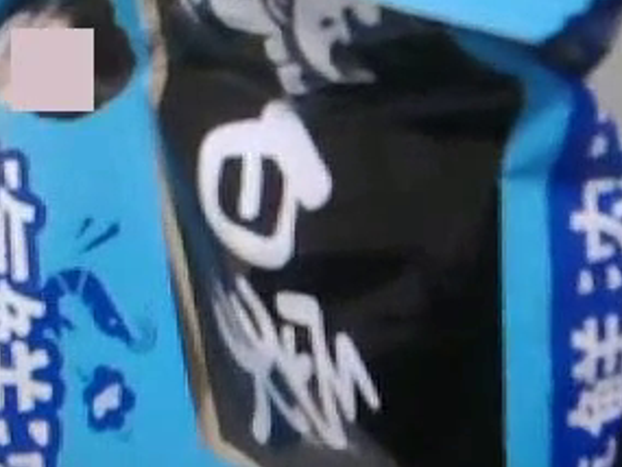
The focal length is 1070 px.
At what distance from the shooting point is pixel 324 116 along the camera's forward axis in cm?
9.9

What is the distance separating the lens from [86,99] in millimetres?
116

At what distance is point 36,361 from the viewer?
0.400 feet

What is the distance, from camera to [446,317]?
0.097m

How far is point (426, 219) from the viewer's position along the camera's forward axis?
0.315 ft
